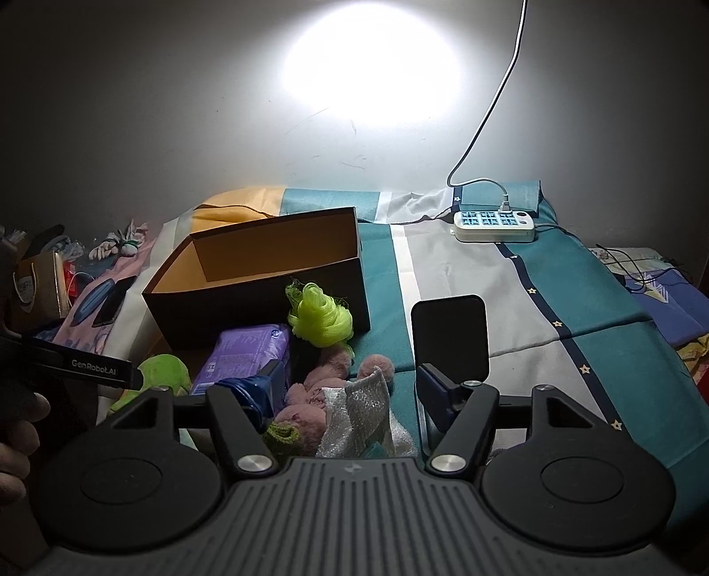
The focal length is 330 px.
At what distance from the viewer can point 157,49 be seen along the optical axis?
0.589 meters

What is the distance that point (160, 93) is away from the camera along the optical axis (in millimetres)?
660

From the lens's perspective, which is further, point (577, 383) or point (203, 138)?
point (203, 138)

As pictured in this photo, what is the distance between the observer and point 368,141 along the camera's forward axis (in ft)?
2.398

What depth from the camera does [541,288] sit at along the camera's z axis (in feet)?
1.544

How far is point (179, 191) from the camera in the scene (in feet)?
2.670

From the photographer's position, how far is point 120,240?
849 mm

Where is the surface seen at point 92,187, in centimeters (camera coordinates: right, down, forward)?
(-86.4, -32.7, 80.2)

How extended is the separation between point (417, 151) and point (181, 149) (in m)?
0.618

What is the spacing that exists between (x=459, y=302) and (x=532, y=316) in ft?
0.685

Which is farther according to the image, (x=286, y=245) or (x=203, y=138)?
(x=203, y=138)

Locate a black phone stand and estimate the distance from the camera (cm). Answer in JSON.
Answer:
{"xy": [449, 337], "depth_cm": 29.1}

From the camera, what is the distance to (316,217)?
0.574 m

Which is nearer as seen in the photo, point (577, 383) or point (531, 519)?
point (531, 519)

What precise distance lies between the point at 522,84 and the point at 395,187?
427 mm

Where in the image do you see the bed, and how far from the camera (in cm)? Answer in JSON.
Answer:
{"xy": [509, 284], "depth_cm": 48.8}

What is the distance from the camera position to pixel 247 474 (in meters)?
0.053

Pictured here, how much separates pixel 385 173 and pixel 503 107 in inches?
13.53

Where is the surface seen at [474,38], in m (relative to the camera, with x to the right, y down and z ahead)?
(0.281, -0.577, 0.569)
